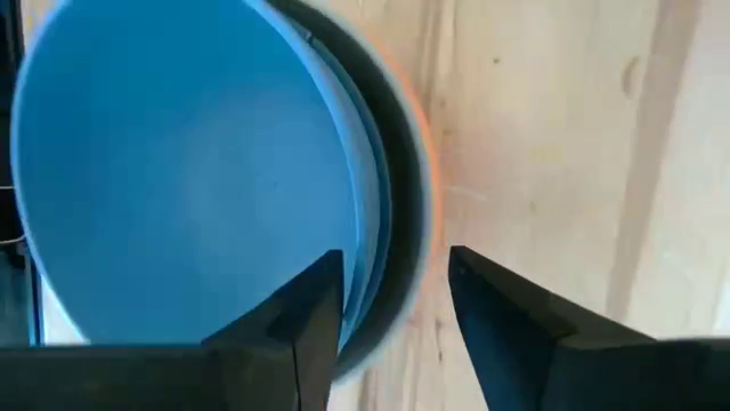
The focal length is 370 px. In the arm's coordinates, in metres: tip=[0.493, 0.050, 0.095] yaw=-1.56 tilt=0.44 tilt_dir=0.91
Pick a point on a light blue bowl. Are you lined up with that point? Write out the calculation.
Light blue bowl: at (196, 172)
Where the gripper would land: (446, 224)
Gap right in the image ≈ -0.115 m
Gap up in the image ≈ 0.027 m
Image right, in the arm's axes = (cos(yaw), sin(yaw)) = (cos(-1.56), sin(-1.56)) = (0.011, -1.000)
Image up, in the arm's axes = (-sin(yaw), cos(yaw)) = (1.000, 0.011)
Move = gap right · image right + gap up · image up = -0.115 · (0.011, -1.000) + 0.027 · (1.000, 0.011) = (0.026, 0.115) m
Target = tip + move = (0.493, 0.050) + (0.026, 0.115) = (0.519, 0.165) m
Length of the move = √(0.026² + 0.115²) = 0.118 m
Lined up (within 0.02 m)? 0.118 ≥ 0.02, so no
